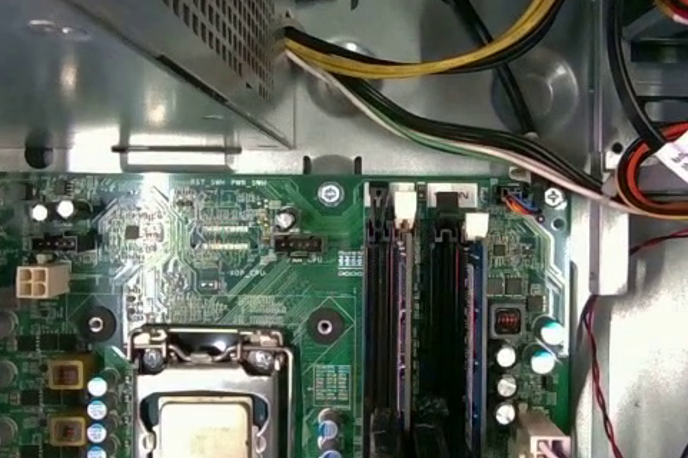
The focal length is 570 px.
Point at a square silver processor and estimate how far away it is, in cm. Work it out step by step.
Position in the image: (203, 455)
Edges: (158, 446), (252, 446)
Apparent span = 252 - 158 = 94 px
Real span ≈ 3.0 cm
Depth = focal length × real span / apparent span = 570 × 3.0 / 94 = 18.2 cm
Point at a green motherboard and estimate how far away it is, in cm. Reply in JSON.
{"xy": [66, 286], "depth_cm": 18.5}
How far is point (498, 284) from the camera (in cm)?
18.5
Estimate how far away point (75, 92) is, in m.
0.093
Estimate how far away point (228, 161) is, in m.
0.191
